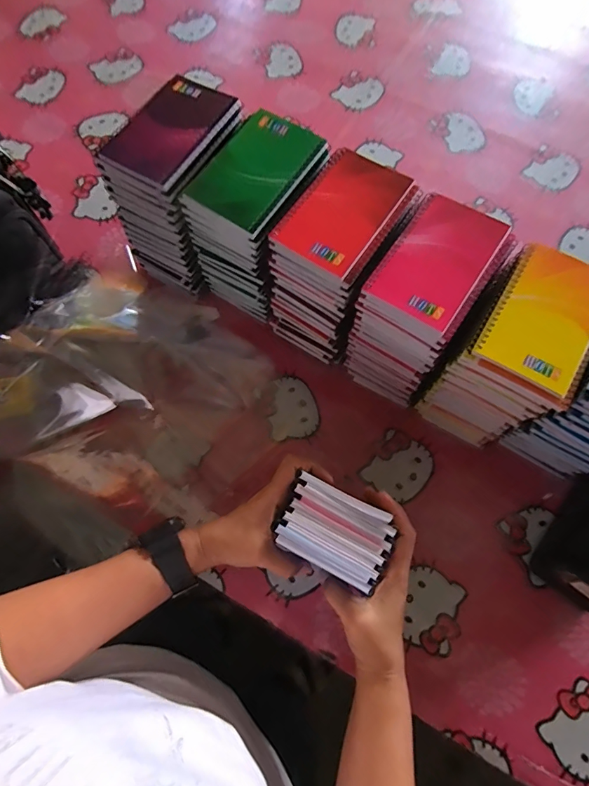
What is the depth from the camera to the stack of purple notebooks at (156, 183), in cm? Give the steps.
Edge pixels: (183, 76), (142, 268)
Actual span across the view ~ 23.1 cm
Span in the image = sqrt((183 - 142)**2 + (268 - 76)**2) = 196 px
Focal length ~ 410 px
Depth = focal length * actual span / span in the image = 410 * 23.1 / 196 = 48.3 cm
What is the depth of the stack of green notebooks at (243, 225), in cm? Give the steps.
Edge pixels: (276, 114), (212, 292)
Actual span across the view ~ 21.3 cm
Span in the image = sqrt((276 - 212)**2 + (292 - 114)**2) = 189 px
Depth = focal length * actual span / span in the image = 410 * 21.3 / 189 = 46.2 cm
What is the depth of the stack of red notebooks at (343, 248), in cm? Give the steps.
Edge pixels: (369, 160), (283, 339)
Actual span across the view ~ 22.0 cm
Span in the image = sqrt((369 - 283)**2 + (339 - 160)**2) = 199 px
Depth = focal length * actual span / span in the image = 410 * 22.0 / 199 = 45.3 cm
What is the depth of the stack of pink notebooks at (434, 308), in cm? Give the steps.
Edge pixels: (475, 209), (361, 385)
Actual span across the view ~ 22.5 cm
Span in the image = sqrt((475 - 361)**2 + (385 - 209)**2) = 210 px
Depth = focal length * actual span / span in the image = 410 * 22.5 / 210 = 43.9 cm
